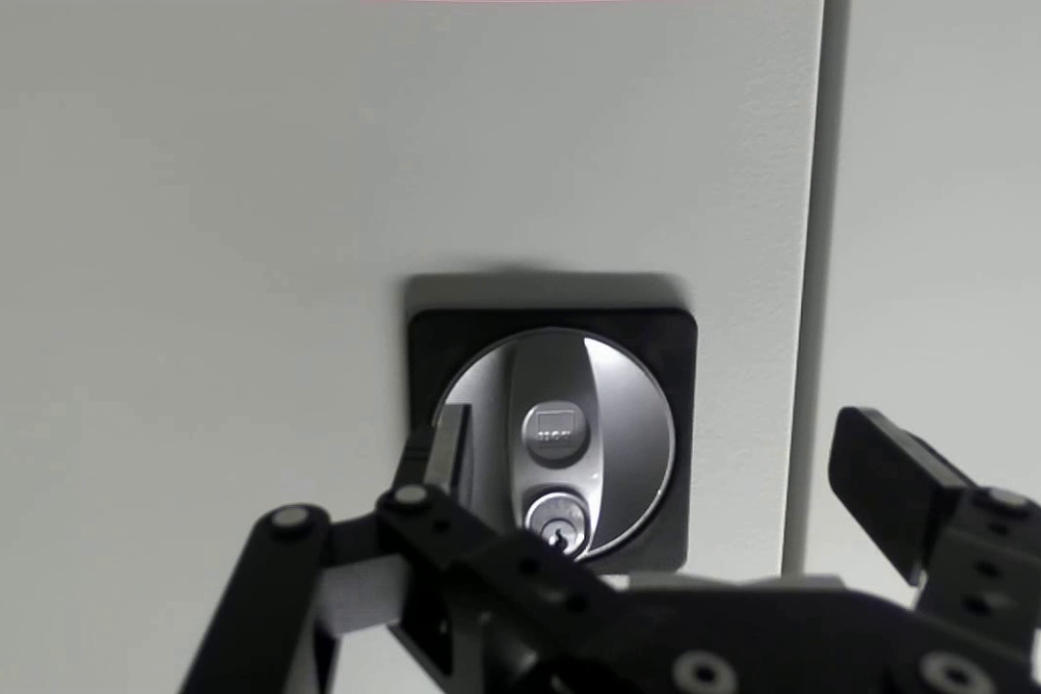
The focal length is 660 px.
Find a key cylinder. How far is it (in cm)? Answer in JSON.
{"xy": [560, 518], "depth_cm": 19.1}
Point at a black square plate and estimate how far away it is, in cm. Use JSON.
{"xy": [668, 338], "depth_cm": 19.6}
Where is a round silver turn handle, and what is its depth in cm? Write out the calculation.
Position in the image: (556, 435)
Edges: (537, 328), (596, 556)
Size in the image = sqrt((596 - 537)**2 + (556 - 328)**2) = 236 px
Physical size ~ 7.4 cm
Depth = focal length * physical size / size in the image = 660 * 7.4 / 236 = 20.7 cm
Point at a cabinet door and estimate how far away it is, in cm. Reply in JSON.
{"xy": [201, 242], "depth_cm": 18.9}
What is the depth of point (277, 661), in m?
0.078
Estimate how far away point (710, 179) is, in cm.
19.1
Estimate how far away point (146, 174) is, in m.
0.185
